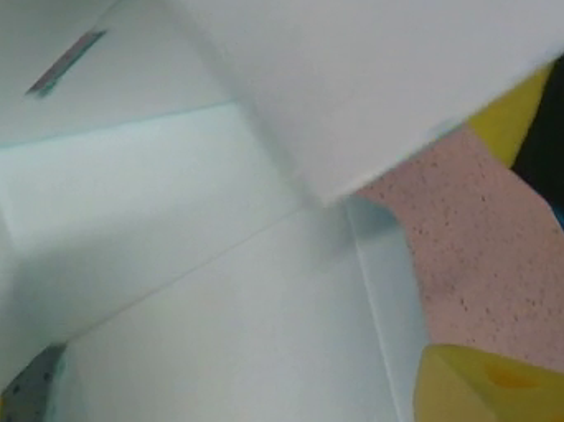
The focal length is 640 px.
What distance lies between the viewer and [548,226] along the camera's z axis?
0.553 metres

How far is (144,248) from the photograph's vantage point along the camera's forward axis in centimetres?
14.2

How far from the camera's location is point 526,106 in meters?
0.186

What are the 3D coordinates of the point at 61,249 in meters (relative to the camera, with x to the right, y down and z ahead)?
(-0.042, 0.008, 0.120)

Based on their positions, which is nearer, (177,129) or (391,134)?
(391,134)

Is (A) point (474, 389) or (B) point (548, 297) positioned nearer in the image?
(A) point (474, 389)

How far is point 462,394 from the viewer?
0.276ft

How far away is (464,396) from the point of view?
0.276ft

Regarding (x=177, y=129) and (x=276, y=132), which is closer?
(x=276, y=132)

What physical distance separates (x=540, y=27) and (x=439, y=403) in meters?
0.053

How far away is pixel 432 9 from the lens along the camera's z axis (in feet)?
0.197

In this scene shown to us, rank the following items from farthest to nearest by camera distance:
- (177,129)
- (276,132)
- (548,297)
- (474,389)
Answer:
1. (548,297)
2. (177,129)
3. (474,389)
4. (276,132)

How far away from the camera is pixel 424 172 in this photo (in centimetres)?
42.6

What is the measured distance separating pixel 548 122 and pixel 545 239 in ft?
1.235

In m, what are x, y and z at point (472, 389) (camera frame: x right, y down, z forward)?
(0.022, 0.021, 0.081)

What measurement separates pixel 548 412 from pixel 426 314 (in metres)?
0.286

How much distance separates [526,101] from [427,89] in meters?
0.138

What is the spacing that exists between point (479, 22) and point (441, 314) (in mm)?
323

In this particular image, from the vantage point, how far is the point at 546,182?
18.7cm

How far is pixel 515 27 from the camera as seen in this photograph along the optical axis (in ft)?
0.197

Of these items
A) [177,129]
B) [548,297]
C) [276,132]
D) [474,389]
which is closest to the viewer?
[276,132]

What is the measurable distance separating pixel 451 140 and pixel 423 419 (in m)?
0.403

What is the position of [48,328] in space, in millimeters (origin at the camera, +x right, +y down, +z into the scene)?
(-42, 21, 115)
